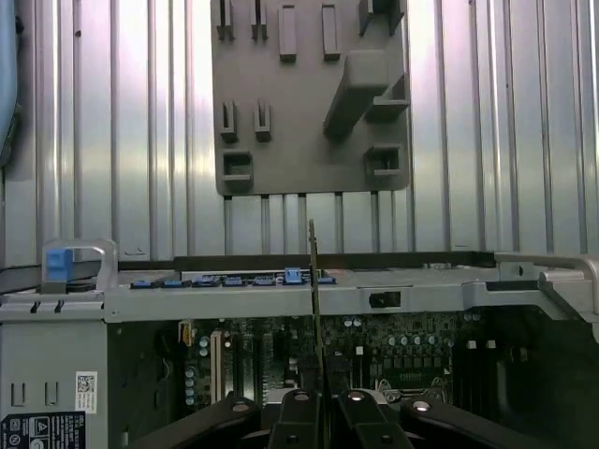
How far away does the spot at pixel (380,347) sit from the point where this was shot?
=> 37.9 centimeters
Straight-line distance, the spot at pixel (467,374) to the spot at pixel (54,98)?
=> 52.4 centimeters
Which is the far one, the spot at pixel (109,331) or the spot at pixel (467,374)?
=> the spot at pixel (467,374)
